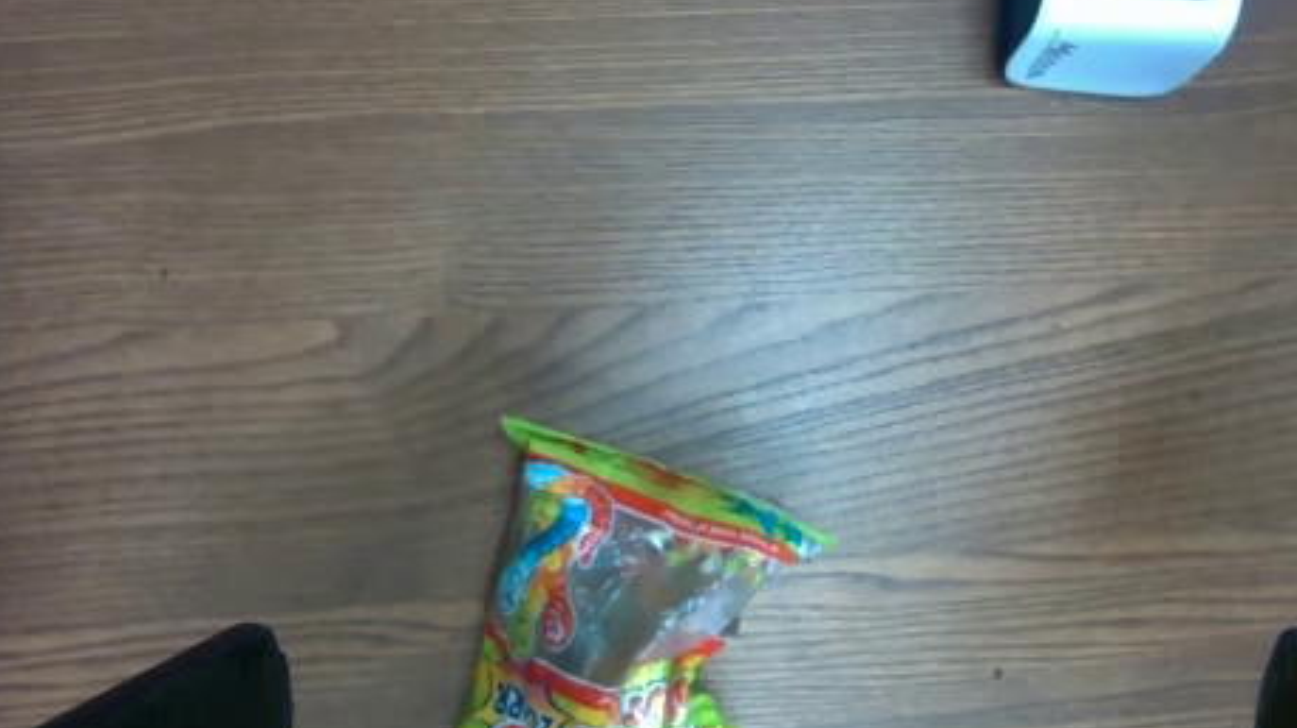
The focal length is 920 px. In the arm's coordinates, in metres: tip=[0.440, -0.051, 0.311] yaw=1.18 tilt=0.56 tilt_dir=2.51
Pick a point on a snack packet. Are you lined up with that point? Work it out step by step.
Snack packet: pixel (647, 550)
Where the gripper would land: (654, 492)
Error right in the image ≈ -0.003 m
Error up in the image ≈ -0.023 m
Image right, in the arm's axes = (cos(yaw), sin(yaw)) = (cos(1.18), sin(1.18)) = (0.381, 0.925)
Image up, in the arm's axes = (-sin(yaw), cos(yaw)) = (-0.925, 0.381)
Move = error right × image right + error up × image up = -0.003 × (0.381, 0.925) + (-0.023) × (-0.925, 0.381) = (0.020, -0.012) m
Target = tip + move = (0.440, -0.051) + (0.020, -0.012) = (0.460, -0.063) m
Length of the move = √(0.020² + (-0.012)²) = 0.023 m
Lined up (within 0.02 m)? 0.023 ≥ 0.02, so no
